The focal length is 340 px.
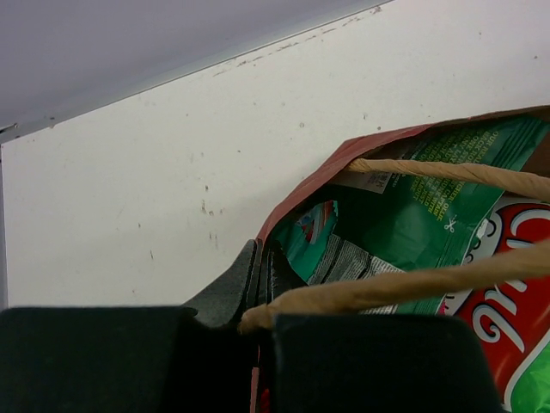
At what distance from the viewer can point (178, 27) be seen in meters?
0.495

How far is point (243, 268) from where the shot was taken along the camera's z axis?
0.116 m

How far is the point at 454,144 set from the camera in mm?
201

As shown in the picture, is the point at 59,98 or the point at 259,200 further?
the point at 59,98

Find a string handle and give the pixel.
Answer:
(387, 288)

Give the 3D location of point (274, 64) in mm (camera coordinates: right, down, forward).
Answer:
(-9, -224, 518)

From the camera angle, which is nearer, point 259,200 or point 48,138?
point 259,200

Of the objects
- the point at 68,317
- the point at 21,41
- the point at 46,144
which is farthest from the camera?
the point at 46,144

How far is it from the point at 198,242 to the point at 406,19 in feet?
1.508

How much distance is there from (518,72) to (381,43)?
0.193 meters

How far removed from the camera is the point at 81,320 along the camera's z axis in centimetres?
3.9

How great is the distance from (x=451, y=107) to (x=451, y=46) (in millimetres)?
104

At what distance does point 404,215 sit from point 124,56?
49.7 cm

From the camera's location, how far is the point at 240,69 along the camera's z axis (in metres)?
0.525

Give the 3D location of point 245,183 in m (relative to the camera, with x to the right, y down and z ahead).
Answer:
(-0.048, -0.035, 0.462)

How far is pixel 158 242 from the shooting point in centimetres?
45.2

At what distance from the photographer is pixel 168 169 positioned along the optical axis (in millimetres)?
485

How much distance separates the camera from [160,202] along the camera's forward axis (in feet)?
1.540
